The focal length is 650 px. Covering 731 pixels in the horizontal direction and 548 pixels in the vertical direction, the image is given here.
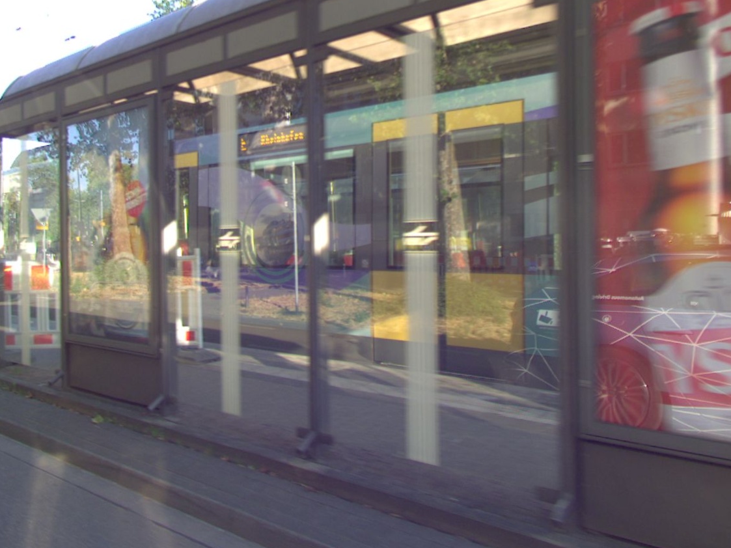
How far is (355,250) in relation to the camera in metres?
6.58

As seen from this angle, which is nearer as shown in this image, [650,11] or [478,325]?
[650,11]

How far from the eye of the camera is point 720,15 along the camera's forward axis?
2527 mm

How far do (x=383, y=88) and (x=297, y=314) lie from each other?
2.87m

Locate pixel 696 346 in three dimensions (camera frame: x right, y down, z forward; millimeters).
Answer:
(2327, 489, 5065)

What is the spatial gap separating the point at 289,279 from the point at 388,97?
8.70 ft

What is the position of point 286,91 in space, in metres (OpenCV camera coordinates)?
(-0.71, -1.60, 5.74)

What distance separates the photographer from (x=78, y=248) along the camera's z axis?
16.5 ft

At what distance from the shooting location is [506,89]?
5732 mm

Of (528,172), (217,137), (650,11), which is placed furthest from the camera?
(528,172)

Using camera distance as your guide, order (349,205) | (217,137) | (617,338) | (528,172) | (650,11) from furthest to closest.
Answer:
(349,205) → (528,172) → (617,338) → (217,137) → (650,11)

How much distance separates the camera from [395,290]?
253 inches

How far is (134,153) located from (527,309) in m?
3.42

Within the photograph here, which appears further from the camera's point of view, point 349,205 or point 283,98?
point 349,205

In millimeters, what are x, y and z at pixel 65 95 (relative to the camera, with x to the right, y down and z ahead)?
(-2485, -1443, 5038)

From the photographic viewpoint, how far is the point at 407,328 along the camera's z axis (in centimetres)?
625

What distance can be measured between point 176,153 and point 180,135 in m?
0.30

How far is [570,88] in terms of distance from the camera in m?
2.79

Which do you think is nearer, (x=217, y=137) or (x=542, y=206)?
(x=217, y=137)

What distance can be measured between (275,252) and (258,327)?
2.85ft

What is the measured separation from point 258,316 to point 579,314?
5123 millimetres

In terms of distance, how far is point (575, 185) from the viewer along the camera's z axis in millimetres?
2875

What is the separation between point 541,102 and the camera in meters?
5.56
